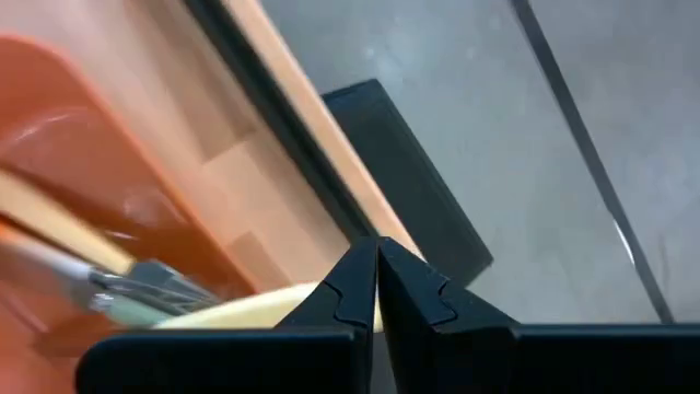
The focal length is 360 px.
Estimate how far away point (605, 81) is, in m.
1.499
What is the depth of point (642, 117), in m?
1.578
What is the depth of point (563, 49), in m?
1.419
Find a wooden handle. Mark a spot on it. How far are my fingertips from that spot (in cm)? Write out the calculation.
Where the fingertips would meet: at (383, 257), depth ≈ 10.9 cm
Wooden handle: at (27, 207), depth ≈ 18.3 cm
Ahead = object depth − fingertip depth = 18.3 − 10.9 = 7.4 cm
Right of the fingertips ≈ -17.6 cm
Down from the fingertips ≈ -1.3 cm
Total distance = √(ahead² + right² + down²) = √(7.4² + (-17.6)² + (-1.3)²) = 19.1 cm
